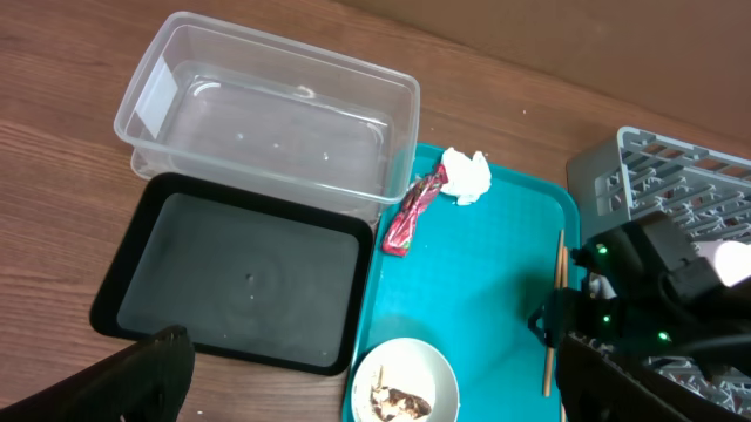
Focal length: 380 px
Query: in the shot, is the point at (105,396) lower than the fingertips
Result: yes
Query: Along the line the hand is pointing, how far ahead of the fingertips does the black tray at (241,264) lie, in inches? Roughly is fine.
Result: 12 inches
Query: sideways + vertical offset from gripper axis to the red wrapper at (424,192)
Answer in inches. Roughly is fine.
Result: right 3 inches and down 5 inches
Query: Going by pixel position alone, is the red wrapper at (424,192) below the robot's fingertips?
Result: no
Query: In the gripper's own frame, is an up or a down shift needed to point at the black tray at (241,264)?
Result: down
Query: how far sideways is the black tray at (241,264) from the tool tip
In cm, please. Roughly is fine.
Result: left 16 centimeters
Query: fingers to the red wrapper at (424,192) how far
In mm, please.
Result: 426 millimeters
